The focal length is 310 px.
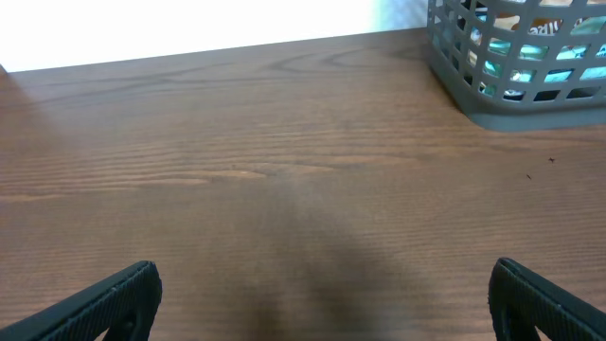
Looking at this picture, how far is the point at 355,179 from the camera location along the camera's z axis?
308 mm

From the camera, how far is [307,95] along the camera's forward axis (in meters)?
0.43

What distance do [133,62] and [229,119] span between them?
31.1cm

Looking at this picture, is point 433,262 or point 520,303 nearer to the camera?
point 520,303

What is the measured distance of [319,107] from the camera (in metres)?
0.41

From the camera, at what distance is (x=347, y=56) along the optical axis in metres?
0.51

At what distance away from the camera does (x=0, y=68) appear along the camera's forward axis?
1.898ft

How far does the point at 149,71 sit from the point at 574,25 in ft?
1.87

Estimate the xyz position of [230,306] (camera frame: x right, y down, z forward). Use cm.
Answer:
(-5.6, 10.1, 22.8)

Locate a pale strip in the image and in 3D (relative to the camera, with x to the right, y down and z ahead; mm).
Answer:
(189, 23), at (-207, -264, 546)

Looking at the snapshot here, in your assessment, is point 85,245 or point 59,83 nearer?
point 85,245

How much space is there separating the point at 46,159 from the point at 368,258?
15.87 inches

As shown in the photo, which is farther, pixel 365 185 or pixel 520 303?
pixel 365 185

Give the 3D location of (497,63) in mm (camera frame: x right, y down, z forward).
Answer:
(182, -101, 288)

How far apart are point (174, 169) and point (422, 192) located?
26.3 centimetres

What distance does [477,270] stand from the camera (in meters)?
0.23

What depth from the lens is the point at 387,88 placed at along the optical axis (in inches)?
16.73

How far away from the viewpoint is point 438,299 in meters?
0.22
